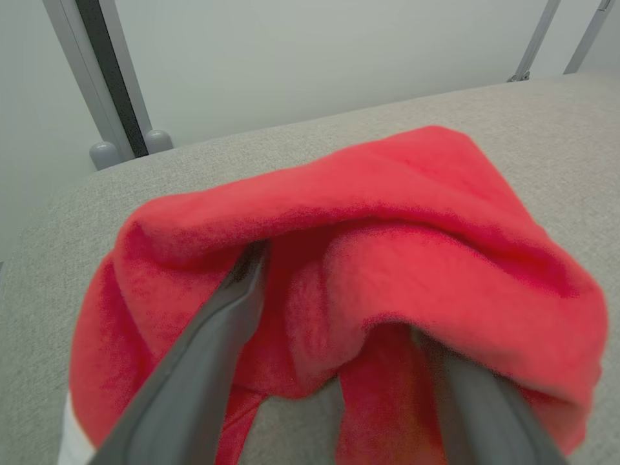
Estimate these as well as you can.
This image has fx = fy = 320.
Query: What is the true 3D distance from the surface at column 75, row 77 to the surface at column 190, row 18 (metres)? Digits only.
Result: 0.174
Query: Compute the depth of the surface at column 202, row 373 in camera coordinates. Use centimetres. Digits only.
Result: 6.5
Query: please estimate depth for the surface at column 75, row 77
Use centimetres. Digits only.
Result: 42.8
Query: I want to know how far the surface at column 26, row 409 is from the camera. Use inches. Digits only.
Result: 5.9
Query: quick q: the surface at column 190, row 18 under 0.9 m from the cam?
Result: yes
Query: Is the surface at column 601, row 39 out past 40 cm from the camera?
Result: yes
